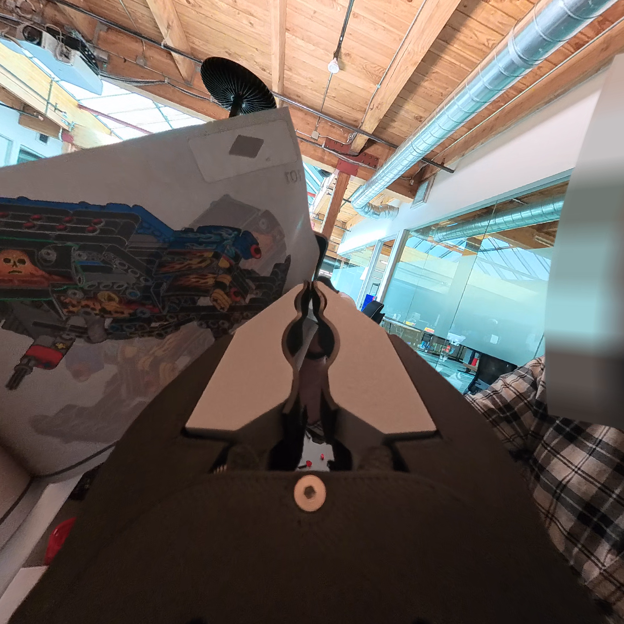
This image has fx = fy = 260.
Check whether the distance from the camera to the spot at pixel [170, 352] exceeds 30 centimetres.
Nope
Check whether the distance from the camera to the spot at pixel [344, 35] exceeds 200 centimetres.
Yep
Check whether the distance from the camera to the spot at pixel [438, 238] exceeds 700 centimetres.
Nope
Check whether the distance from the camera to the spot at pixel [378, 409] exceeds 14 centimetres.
Nope
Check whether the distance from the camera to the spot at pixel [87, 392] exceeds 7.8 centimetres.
Yep
